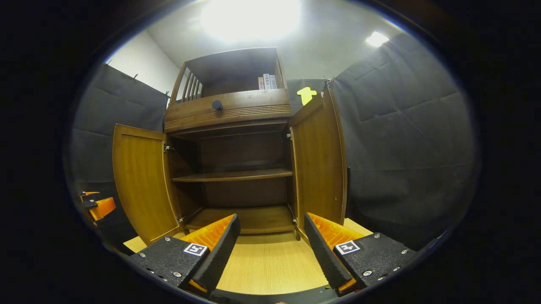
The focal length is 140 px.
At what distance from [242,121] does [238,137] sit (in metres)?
0.337

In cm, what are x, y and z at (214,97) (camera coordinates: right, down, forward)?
(-23.6, -27.2, 47.8)

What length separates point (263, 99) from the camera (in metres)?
0.510

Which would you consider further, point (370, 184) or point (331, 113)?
point (370, 184)

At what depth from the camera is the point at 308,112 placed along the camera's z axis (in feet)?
1.120

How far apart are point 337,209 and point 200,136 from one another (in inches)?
26.15

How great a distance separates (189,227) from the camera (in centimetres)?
45.3

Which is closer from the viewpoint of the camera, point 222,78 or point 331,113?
point 331,113

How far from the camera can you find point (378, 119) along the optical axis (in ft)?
2.189

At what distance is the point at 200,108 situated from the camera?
1.498 ft

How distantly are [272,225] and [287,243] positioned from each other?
0.132 meters

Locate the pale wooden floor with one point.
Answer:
(270, 266)

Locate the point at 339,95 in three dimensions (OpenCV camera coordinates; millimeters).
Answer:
(644, -645, 1051)

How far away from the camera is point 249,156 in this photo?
82.3cm

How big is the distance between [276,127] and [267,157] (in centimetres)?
27.8

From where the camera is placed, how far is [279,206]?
818mm

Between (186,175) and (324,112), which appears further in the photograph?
(186,175)

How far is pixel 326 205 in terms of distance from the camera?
11.29 inches
